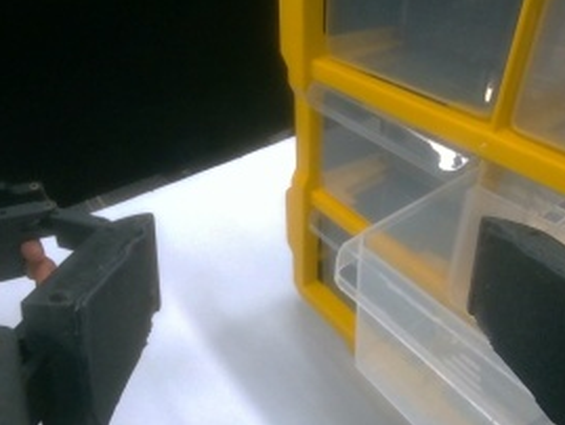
The photo places the spot at pixel <179, 306> at a depth of 16 in.
The vector from the spot at pixel <179, 306> to the drawer at <416, 316> has a length of 12 in.
The camera sees the drawer at <416, 316> at a depth of 6 in.
The distance from the camera to the spot at pixel <150, 392> comes out to 13 in.
The photo places the spot at pixel <169, 333> at a depth of 15 in.
In camera coordinates, the spot at pixel <169, 415> has a depth of 13 in.
